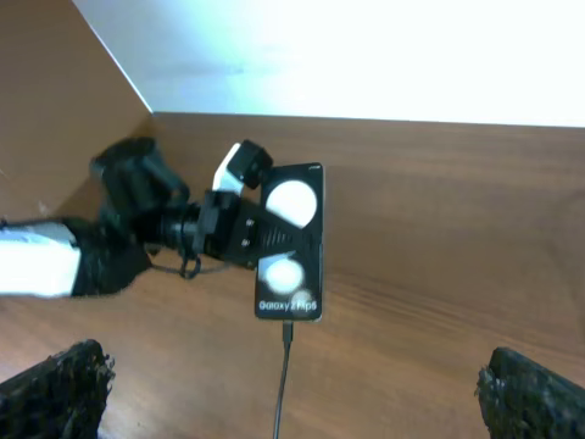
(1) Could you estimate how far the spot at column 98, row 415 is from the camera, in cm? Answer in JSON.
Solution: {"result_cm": 9.3}
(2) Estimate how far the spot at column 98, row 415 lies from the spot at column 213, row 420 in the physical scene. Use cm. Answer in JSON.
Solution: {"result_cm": 48.9}
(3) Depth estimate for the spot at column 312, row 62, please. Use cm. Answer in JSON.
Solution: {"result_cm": 80.0}
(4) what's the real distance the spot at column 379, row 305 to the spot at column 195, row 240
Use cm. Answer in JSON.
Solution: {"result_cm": 29.8}
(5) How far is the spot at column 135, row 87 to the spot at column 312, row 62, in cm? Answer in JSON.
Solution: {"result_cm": 59.3}
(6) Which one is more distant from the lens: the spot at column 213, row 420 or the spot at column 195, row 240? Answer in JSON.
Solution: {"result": "spot at column 213, row 420"}
